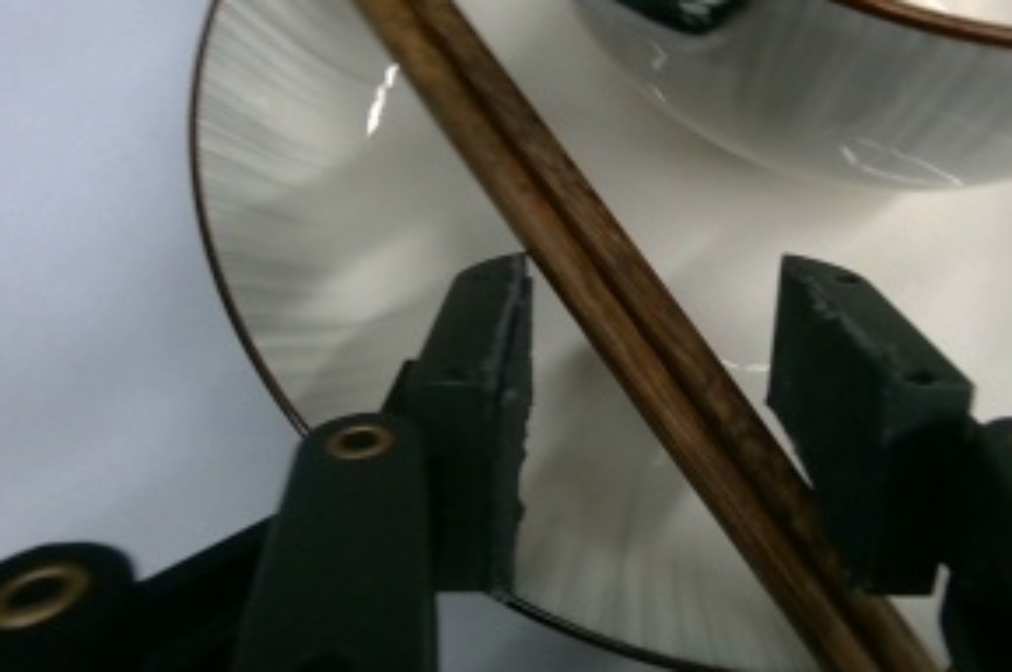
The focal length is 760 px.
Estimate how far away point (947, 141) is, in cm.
9.1
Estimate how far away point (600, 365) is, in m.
0.130
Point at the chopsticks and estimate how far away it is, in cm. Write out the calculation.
Pixel: (583, 236)
Endpoints: (559, 297), (631, 246)
Size in pixels = √((631 - 559)² + (297 - 246)²) = 88 px
Real size ≈ 1.1 cm
Distance from the camera = focal length × real size / size in pixels = 760 × 1.1 / 88 = 9.5 cm
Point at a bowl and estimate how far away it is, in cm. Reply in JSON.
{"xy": [968, 61], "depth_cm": 7.7}
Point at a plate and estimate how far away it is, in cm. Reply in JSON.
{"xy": [337, 183], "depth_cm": 13.2}
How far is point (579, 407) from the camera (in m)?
0.125
